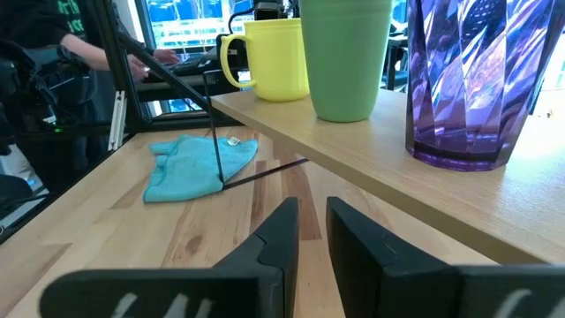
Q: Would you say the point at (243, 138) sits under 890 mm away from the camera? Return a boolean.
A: true
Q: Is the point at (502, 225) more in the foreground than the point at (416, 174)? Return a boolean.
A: true
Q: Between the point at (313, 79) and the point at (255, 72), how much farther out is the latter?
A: 81 mm
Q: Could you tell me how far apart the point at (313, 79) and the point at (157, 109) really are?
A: 822 mm
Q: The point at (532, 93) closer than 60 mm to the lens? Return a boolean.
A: false
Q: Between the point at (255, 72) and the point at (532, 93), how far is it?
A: 270 mm
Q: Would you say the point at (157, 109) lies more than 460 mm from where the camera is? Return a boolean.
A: true
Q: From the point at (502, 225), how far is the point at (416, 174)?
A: 55 mm
